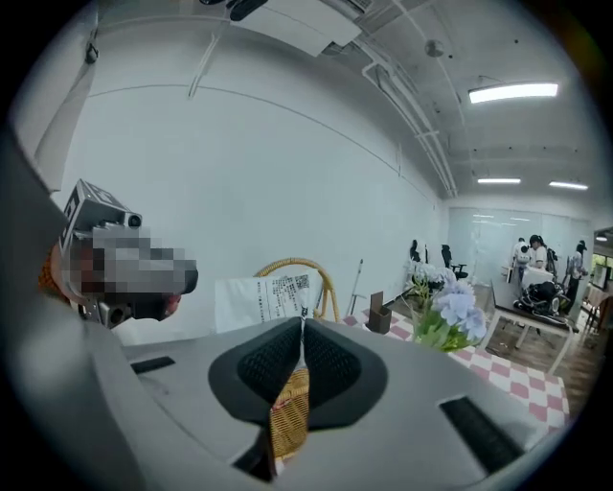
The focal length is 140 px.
I'm wondering how far the surface at (219, 233) is from the surface at (352, 159). Use m.
Approximately 1.37 m
I'm wondering how far the surface at (379, 128) is from the surface at (392, 210). Use m.
Approximately 1.13 m
I'm wondering how far the surface at (403, 153) is from the surface at (176, 208). Use m.
Approximately 2.91 m
Is the surface at (352, 159) nearer to the camera than the surface at (392, 210), or the other way round?
The surface at (352, 159)
Which is further off, the surface at (219, 233) or the surface at (403, 153)?
The surface at (403, 153)
